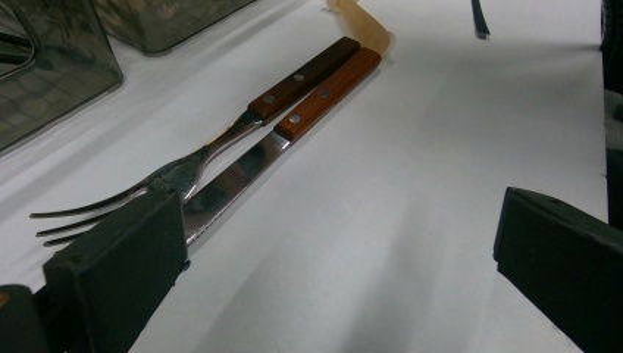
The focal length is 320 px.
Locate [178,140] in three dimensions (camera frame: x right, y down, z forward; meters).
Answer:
(-0.067, -0.018, 0.161)

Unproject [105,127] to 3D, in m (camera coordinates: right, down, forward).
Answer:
(-0.105, -0.025, 0.162)

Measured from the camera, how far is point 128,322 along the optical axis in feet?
0.225

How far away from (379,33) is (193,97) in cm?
13.6

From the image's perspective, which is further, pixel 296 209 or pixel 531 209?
pixel 296 209

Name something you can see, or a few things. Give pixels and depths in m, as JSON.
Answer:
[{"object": "knife", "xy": [243, 172], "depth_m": 0.148}, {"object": "fork", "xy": [182, 172], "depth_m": 0.146}]

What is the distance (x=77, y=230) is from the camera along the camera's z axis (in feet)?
0.418

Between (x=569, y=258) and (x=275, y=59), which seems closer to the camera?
(x=569, y=258)

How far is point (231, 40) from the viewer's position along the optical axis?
0.220 metres

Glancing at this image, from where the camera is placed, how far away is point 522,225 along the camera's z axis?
0.074 m

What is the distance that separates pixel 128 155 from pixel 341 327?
0.124m

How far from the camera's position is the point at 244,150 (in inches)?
6.30

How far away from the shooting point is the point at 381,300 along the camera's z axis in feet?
0.400

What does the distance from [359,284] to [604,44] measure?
0.307 meters

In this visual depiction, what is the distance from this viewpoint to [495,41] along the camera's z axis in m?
0.258

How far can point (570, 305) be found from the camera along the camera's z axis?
6.3 cm

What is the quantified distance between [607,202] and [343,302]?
0.516ft
